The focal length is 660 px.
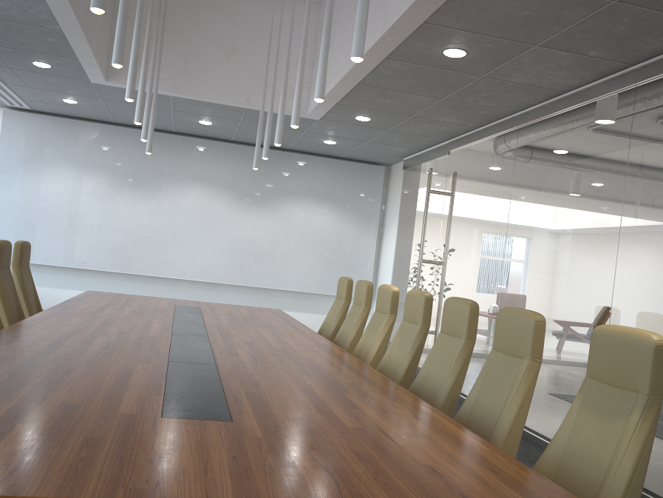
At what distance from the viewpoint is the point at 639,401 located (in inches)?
105

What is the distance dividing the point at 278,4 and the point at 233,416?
7.36 metres

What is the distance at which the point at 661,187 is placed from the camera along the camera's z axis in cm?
518

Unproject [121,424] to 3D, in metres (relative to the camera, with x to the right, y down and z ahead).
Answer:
(-0.73, 0.61, 2.25)

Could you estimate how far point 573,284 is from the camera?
20.2ft

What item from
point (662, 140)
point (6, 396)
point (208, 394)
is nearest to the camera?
point (6, 396)

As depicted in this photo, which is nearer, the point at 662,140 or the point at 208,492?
the point at 208,492

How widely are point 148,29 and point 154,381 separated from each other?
4.22 m

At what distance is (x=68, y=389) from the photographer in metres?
2.67

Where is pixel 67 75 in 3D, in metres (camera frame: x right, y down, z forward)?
(-3.32, -2.18, 8.27)

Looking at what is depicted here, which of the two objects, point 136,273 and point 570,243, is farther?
point 136,273

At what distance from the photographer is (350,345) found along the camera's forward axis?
6.45 meters

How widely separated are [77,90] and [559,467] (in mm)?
8232

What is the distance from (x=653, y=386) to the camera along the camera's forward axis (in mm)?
2661

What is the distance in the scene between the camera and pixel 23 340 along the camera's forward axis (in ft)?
12.3

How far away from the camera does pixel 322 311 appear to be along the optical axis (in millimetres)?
12185

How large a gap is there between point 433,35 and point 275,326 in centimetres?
290

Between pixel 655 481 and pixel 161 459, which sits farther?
pixel 655 481

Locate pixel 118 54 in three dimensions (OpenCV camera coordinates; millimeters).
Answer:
(-1355, -1237, 4185)

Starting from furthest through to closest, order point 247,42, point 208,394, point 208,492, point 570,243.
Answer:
point 247,42 > point 570,243 > point 208,394 > point 208,492

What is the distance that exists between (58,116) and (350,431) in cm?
1027

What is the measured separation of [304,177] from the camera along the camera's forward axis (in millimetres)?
11896

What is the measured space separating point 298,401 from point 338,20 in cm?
559
